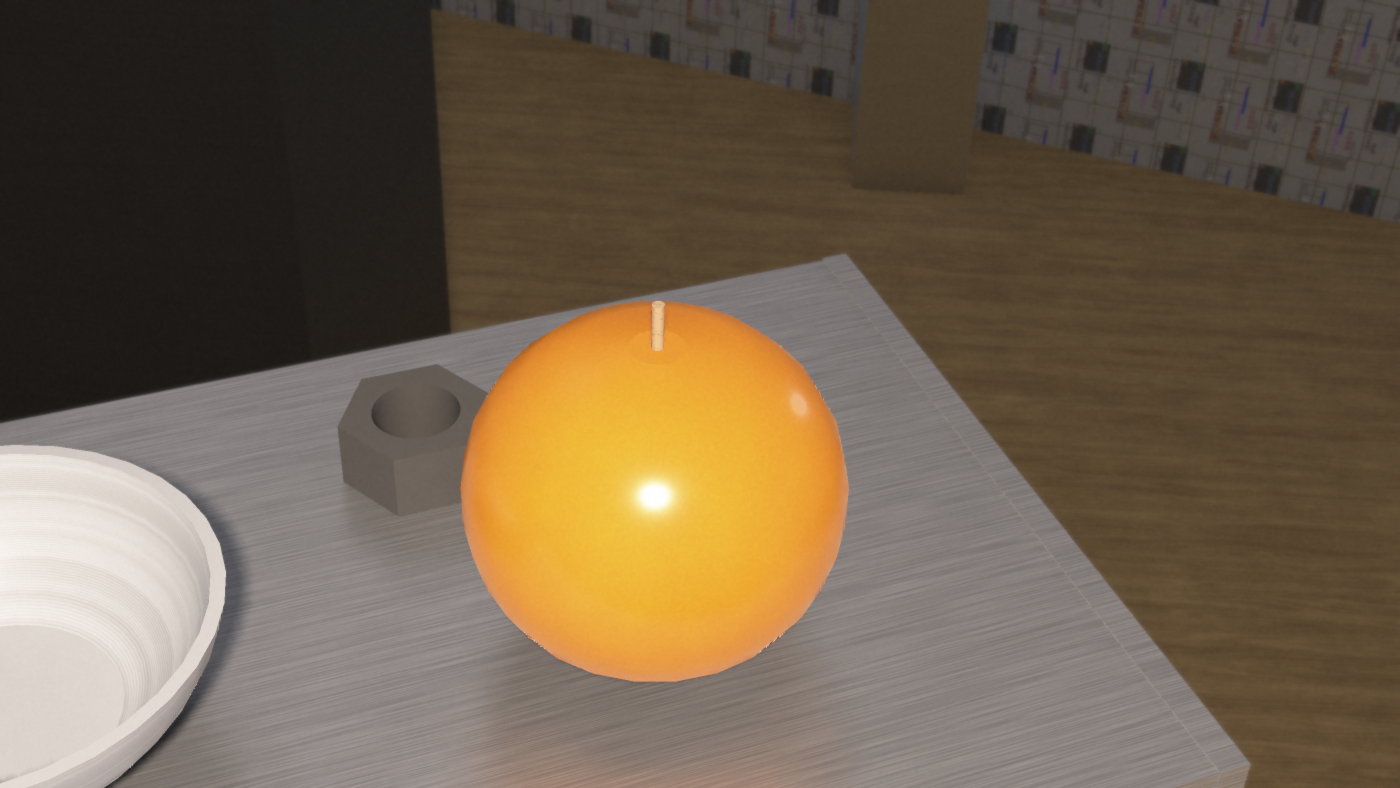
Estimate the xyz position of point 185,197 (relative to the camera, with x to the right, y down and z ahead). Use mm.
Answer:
(-388, -148, 1455)

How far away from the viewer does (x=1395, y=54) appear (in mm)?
2999

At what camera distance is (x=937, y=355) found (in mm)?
2832

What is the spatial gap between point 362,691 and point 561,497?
73mm

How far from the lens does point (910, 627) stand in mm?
422

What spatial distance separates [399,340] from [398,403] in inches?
57.65

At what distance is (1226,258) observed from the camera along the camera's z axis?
3.059 m

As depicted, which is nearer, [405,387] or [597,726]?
[597,726]

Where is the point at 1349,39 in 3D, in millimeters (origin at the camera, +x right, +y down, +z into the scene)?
(1015, -554, 3014)

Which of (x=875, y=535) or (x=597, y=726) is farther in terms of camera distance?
(x=875, y=535)

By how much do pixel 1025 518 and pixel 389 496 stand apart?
14.8cm

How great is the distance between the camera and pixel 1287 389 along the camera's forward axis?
9.157 ft

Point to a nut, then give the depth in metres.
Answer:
(409, 415), 0.464 metres

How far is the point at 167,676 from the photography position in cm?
38.8

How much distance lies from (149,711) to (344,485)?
0.361 ft

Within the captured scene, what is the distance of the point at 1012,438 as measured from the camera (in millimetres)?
2684

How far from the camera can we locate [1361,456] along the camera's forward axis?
8.774ft

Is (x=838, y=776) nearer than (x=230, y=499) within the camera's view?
Yes
